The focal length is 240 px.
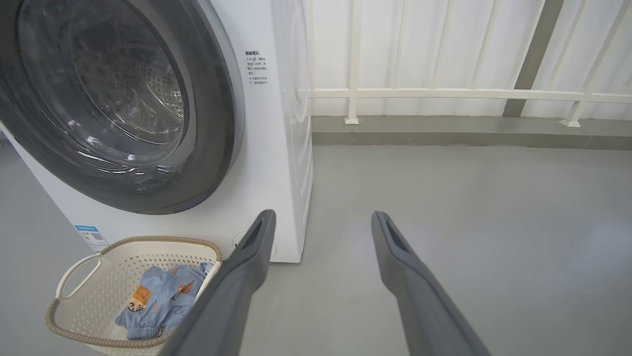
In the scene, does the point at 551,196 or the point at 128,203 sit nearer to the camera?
the point at 128,203

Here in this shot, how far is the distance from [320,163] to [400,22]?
710 millimetres

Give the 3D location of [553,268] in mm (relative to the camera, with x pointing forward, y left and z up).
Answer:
(575, -580, -226)

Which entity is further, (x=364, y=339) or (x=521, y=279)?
(x=521, y=279)

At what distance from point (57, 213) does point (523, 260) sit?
1440 mm

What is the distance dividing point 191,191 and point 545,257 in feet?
2.773

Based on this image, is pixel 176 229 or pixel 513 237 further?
pixel 513 237

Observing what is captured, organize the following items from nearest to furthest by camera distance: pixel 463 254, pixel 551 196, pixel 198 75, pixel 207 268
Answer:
1. pixel 198 75
2. pixel 207 268
3. pixel 463 254
4. pixel 551 196

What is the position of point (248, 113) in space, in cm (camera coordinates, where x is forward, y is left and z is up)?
(39.6, 10.7, 10.0)

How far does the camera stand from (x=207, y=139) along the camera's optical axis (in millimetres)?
389

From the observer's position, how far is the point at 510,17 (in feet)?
3.295

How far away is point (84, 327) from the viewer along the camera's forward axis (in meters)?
0.440

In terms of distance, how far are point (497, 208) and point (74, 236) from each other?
1324 mm

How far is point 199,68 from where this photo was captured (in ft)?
1.090

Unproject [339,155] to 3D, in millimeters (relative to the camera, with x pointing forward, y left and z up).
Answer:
(1103, -111, 92)

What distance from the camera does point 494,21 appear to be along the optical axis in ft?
3.284

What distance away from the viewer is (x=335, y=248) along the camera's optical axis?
655 mm

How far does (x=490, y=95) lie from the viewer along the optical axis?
44.56 inches

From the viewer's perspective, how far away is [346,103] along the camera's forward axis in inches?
49.61

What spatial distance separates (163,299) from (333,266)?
363 millimetres

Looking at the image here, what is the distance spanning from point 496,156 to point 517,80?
15.89 inches

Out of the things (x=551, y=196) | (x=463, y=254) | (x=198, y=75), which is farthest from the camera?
(x=551, y=196)

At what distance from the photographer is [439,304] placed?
6.4 centimetres
